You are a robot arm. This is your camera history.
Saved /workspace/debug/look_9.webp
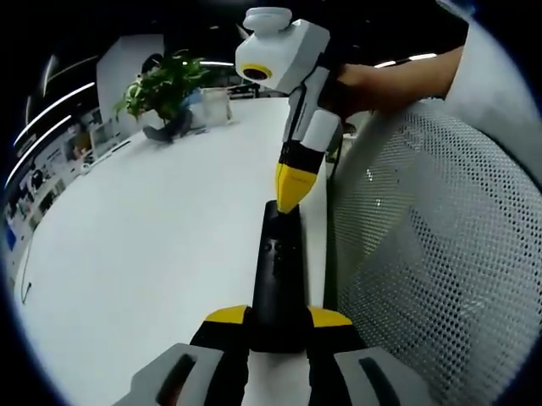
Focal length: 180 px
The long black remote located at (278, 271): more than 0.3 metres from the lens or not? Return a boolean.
False
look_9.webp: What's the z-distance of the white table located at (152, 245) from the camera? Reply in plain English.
Roughly 0.167 metres.
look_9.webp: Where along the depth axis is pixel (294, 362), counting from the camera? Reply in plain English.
The camera is 0.091 metres from pixel (294, 362).
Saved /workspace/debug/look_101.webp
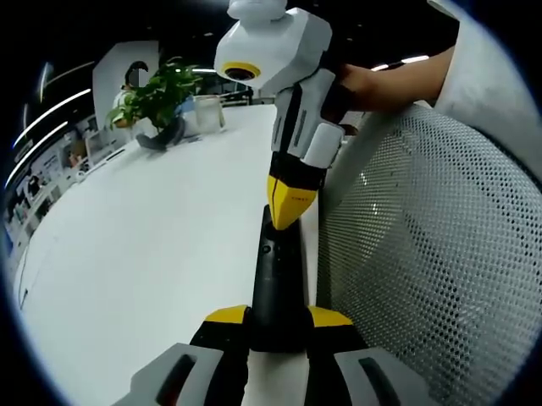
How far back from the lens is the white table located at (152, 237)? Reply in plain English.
Depth: 0.181 metres.
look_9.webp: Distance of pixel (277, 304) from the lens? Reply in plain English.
About 0.104 metres from the camera.
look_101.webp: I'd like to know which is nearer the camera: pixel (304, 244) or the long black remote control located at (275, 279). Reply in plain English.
That's the long black remote control located at (275, 279).
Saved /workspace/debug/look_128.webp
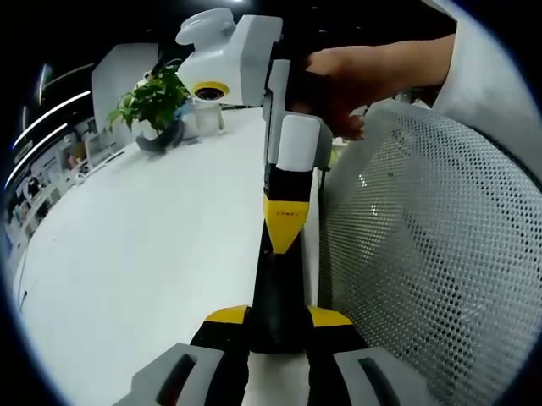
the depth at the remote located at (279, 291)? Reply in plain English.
That's 0.116 metres.
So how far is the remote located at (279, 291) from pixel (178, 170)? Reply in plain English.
About 0.338 metres, straight-line.
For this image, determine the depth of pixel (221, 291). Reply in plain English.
0.134 metres, roughly.
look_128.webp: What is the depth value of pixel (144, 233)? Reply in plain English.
Depth: 0.185 metres.
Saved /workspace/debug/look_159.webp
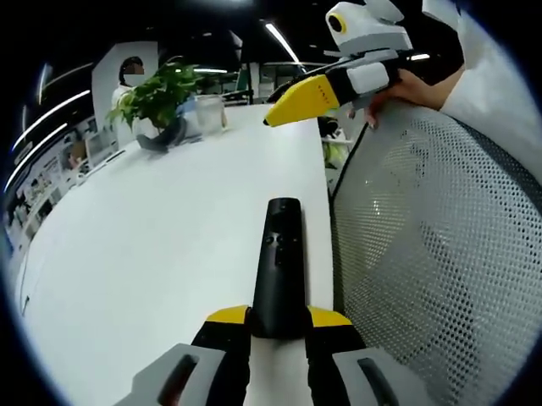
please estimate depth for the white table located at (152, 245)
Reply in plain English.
0.173 metres from the camera.
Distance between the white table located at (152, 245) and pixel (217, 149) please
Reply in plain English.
Roughly 0.303 metres.
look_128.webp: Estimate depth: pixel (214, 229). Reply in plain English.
Its depth is about 0.193 metres.
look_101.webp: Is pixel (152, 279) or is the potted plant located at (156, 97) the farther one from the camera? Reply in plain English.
The potted plant located at (156, 97), I'd say.
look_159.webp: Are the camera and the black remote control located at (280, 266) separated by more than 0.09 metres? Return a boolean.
True
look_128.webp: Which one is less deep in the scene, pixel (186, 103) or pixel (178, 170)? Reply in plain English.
Pixel (178, 170) is closest.
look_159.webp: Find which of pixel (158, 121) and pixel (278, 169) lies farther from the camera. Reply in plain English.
Pixel (158, 121) is more distant.
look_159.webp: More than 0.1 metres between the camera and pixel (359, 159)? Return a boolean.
True
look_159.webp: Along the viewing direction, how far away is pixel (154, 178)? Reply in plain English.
It's roughly 0.308 metres from the lens.
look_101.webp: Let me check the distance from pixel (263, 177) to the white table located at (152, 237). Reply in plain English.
Looks like 0.186 metres.
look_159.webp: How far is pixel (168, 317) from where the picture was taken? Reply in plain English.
Estimated at 0.113 metres.
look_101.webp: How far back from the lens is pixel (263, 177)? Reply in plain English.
0.278 metres from the camera.
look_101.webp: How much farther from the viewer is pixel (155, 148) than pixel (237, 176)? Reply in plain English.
About 0.124 metres.
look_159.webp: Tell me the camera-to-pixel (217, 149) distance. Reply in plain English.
About 0.400 metres.
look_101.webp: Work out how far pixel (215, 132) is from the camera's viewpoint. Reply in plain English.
0.533 metres from the camera.
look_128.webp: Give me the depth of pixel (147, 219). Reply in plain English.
The depth is 0.205 metres.
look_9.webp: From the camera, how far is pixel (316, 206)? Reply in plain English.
It's 0.212 metres away.
